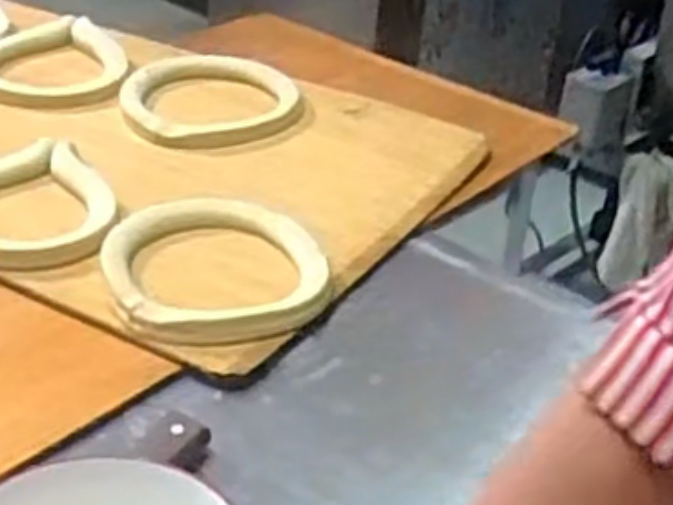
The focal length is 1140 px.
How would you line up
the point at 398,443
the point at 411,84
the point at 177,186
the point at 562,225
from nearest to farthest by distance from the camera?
the point at 398,443, the point at 177,186, the point at 411,84, the point at 562,225

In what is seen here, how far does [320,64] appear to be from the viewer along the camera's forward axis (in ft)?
3.836

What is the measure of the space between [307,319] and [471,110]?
1.267 feet

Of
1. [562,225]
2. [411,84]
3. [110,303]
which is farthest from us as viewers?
[562,225]

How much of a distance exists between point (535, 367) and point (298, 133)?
0.347 m

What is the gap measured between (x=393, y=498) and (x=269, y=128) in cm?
44.8

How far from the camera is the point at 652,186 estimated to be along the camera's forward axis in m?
1.932

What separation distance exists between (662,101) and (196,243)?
1.351 metres

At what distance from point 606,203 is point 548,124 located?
142.9 cm

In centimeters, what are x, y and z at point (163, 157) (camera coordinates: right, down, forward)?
(-14.8, -8.1, 96.6)

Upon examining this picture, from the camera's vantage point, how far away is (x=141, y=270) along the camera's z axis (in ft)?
2.643

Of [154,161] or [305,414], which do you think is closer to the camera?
[305,414]

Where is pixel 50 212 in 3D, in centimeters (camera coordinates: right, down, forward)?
(-22.2, -3.1, 87.1)

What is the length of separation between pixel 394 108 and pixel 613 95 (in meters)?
0.973

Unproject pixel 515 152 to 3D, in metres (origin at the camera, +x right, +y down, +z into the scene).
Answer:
(0.158, -0.089, 1.019)

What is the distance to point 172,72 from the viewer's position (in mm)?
1092

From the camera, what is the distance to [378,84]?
1089 millimetres

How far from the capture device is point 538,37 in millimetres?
2564

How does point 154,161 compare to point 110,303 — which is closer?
point 110,303

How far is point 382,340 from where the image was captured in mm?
771

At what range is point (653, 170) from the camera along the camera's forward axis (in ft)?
6.343

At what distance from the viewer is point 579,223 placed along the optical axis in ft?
8.012

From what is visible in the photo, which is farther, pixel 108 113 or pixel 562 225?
pixel 562 225
